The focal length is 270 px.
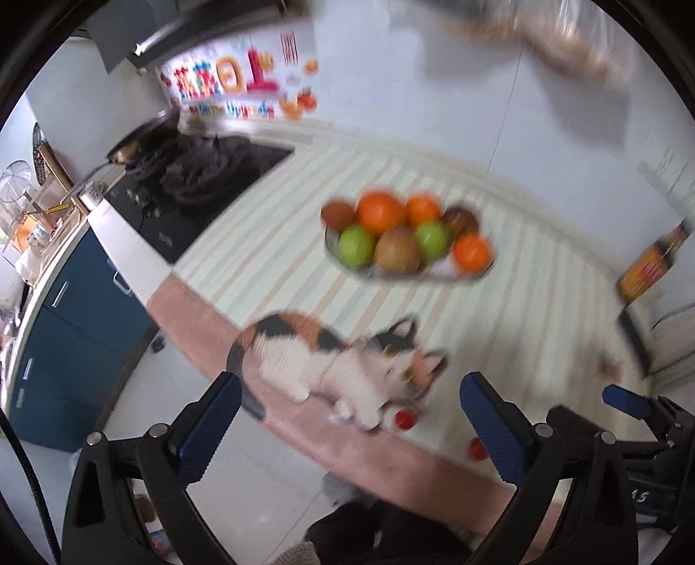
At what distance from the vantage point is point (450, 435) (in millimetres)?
290

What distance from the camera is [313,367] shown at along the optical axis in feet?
1.13

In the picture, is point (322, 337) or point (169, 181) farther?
point (169, 181)

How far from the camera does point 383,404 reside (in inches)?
12.44

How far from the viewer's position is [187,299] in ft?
1.32

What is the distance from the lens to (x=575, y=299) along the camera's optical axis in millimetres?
365

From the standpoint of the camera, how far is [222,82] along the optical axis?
1.806ft

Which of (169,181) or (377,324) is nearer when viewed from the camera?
(377,324)

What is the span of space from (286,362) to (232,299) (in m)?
0.14

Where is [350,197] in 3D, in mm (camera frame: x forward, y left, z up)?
(491, -1, 189)

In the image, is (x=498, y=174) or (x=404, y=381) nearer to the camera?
(x=404, y=381)

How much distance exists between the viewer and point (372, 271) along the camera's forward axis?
0.39 m

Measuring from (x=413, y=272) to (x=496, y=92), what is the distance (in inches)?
13.96

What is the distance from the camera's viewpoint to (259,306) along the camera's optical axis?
39.0cm

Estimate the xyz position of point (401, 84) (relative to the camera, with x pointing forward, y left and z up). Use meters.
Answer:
(0.383, -0.098, 0.403)

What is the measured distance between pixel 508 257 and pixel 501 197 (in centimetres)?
14.8

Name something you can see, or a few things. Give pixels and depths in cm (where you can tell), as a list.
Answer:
- tray [439,273]: 39.0 cm
- dark sauce bottle [652,265]
- black stove [196,183]: 51.3 cm

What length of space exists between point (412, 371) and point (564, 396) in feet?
0.86
